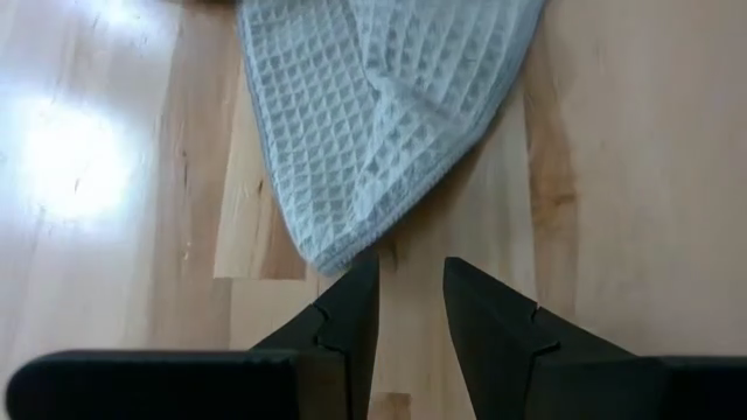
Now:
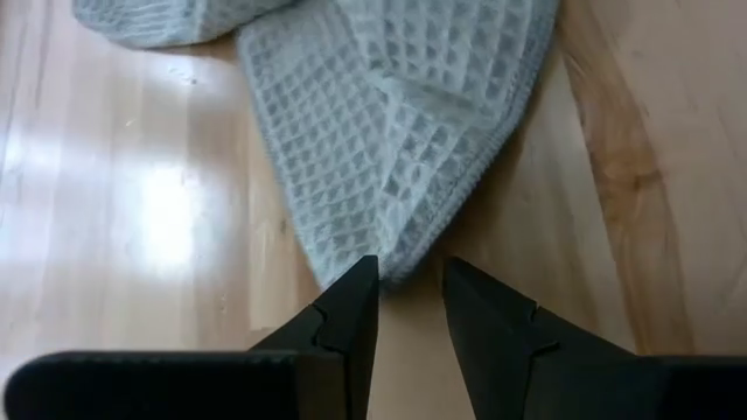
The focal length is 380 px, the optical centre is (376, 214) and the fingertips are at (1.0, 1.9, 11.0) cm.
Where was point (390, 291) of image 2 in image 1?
[356, 251]
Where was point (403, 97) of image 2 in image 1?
[395, 95]
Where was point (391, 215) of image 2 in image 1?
[369, 189]
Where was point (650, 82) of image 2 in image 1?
[580, 127]
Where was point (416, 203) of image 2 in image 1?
[392, 182]
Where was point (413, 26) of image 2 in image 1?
[412, 39]
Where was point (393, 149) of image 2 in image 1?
[379, 137]
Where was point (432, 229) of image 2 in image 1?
[402, 204]
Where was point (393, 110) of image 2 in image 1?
[385, 104]
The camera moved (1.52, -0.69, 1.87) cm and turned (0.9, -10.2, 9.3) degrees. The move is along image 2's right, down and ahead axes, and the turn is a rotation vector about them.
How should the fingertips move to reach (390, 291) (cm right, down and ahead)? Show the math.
In image 1: (356, 251)
Lens distortion: small
Without the rotation = (356, 251) rotated by (-0.9, 10.2, -9.3) degrees = (430, 255)
Disparity in x = 430 - 390 = 40 px
Pixels from centre = 430 - 376 = 54 px
Depth = (focal length * move right - pixels from centre * move ahead) / disparity = (380 * 1.52 - 54 * 1.87) / 40 = (577.6 - 100.98) / 40 = 476.62 / 40 = 11.9 cm
Right of the camera = (x - centre x) * depth / focal length = (390 - 376) * 11.9 / 380 = 0.4 cm
Down from the camera = (y - centre y) * depth / focal length = (291 - 214) * 11.9 / 380 = 2.4 cm
Offset = (right, down, depth) - fingertips = (0.4, 2.4, 11.9) - (1.0, 1.9, 11.0) = (-0.6, 0.5, 0.9) cm
If I closed now, would that point be between the fingertips? maybe
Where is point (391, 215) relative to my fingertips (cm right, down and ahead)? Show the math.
In image 1: (369, 189)
Lens distortion: small
Without the rotation = (369, 189) rotated by (-0.9, 10.2, -9.3) degrees = (433, 191)
Disparity in x = 433 - 391 = 42 px
Pixels from centre = 433 - 376 = 57 px
Depth = (focal length * move right - pixels from centre * move ahead) / disparity = (380 * 1.52 - 57 * 1.87) / 42 = (577.6 - 106.59) / 42 = 471.01 / 42 = 11.2 cm
Right of the camera = (x - centre x) * depth / focal length = (391 - 376) * 11.2 / 380 = 0.4 cm
Down from the camera = (y - centre y) * depth / focal length = (215 - 214) * 11.2 / 380 = 0.0 cm
Offset = (right, down, depth) - fingertips = (0.4, 0.0, 11.2) - (1.0, 1.9, 11.0) = (-0.6, -1.9, 0.2) cm
If I closed now, would that point be between the fingertips? maybe
